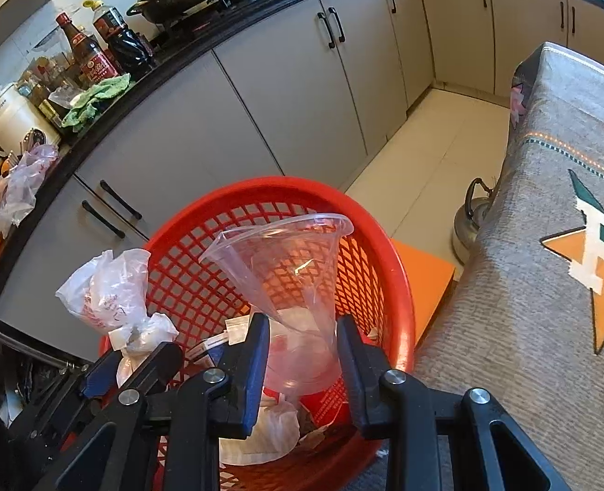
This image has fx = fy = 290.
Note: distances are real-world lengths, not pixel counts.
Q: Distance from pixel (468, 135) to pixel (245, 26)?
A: 107.4 centimeters
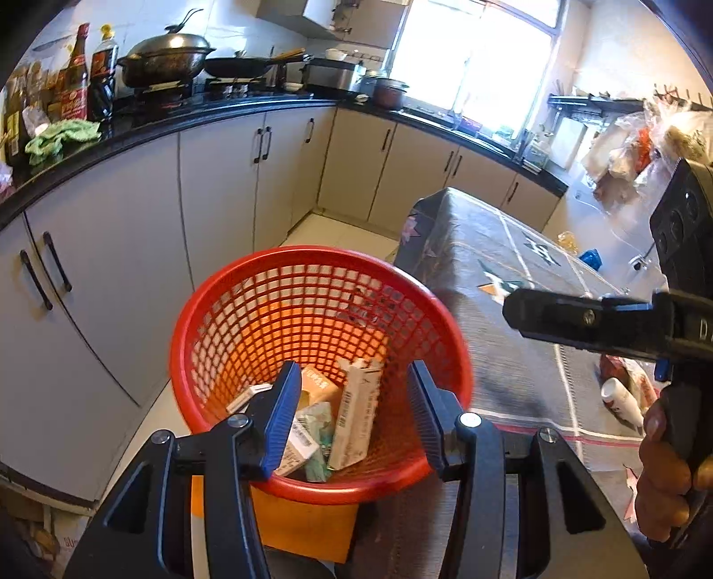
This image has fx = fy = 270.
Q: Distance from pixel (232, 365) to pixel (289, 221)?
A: 129.9 centimeters
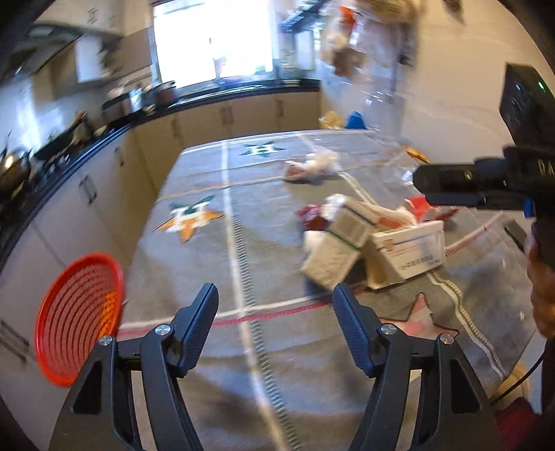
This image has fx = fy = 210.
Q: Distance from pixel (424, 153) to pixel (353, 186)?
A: 35.8 centimeters
